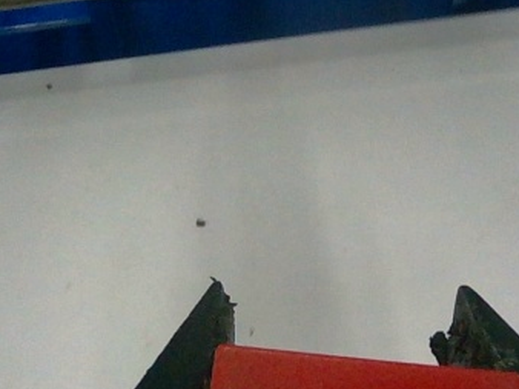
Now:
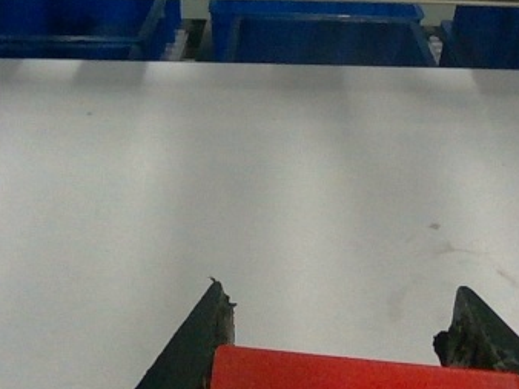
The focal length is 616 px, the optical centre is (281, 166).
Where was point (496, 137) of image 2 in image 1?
[208, 122]
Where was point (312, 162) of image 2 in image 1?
[15, 173]
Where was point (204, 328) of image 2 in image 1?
on the gripper
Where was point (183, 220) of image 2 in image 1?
out of view
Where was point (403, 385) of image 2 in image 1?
on the gripper
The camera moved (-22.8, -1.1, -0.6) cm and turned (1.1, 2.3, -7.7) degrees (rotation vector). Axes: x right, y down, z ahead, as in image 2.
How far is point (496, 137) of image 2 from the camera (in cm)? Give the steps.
In image 1: (208, 122)
Lens distortion: small
Corrected for the turn = (208, 122) rotated by (-1.1, -2.3, 7.7) degrees = (189, 123)
Parallax in x = 189 - 496 = -307 px
Pixels from centre = 189 - 281 = -92 px
Depth = (focal length * move right - pixels from centre * move ahead) / parallax = (616 * (-22.8) - (-92) * (-0.6)) / (-307) = (-14044.8 - 55.2) / (-307) = -14100 / (-307) = 45.9 cm
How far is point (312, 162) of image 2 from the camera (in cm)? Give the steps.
In image 1: (15, 173)
Lens distortion: small
Corrected for the turn = (15, 173) rotated by (-1.1, -2.3, 7.7) degrees = (-14, 147)
Parallax in x = -14 - 312 = -326 px
Pixels from centre = -14 - 281 = -295 px
Depth = (focal length * move right - pixels from centre * move ahead) / parallax = (616 * (-22.8) - (-295) * (-0.6)) / (-326) = (-14044.8 - 177) / (-326) = -14221.8 / (-326) = 43.6 cm
